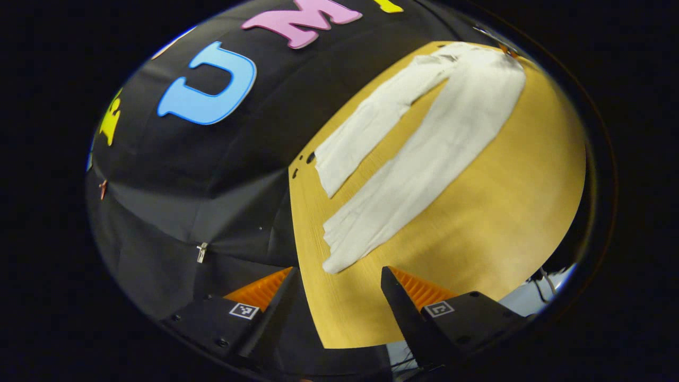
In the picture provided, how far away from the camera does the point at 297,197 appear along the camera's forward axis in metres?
0.543

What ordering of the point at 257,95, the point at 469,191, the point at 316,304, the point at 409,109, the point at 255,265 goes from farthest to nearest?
1. the point at 255,265
2. the point at 257,95
3. the point at 409,109
4. the point at 316,304
5. the point at 469,191

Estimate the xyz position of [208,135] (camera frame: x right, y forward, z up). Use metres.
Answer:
(-0.448, 0.422, 0.229)

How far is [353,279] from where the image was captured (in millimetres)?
253

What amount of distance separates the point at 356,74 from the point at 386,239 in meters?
0.638

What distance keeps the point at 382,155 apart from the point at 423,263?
0.257m

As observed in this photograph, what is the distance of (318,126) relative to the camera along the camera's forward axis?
0.637 meters

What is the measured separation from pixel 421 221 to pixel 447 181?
0.076 m

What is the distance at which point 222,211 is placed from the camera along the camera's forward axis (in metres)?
0.597

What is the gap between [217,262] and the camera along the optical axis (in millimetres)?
512

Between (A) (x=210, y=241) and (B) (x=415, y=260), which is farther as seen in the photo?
(A) (x=210, y=241)

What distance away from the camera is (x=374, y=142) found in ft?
1.256

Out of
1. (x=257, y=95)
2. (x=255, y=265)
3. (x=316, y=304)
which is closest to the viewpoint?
(x=316, y=304)

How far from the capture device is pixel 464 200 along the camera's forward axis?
18.2cm

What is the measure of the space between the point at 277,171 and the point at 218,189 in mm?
283

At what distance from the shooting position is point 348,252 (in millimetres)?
268

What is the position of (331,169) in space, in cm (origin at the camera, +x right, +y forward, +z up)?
(-2.0, 46.2, 7.7)

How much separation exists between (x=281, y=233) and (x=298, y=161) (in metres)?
0.382

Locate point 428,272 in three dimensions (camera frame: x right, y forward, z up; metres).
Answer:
(0.116, 0.175, -0.115)

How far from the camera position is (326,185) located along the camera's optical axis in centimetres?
44.7

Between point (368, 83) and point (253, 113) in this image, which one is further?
point (368, 83)

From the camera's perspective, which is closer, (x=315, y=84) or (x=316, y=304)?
(x=316, y=304)

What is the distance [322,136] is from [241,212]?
1.627 ft
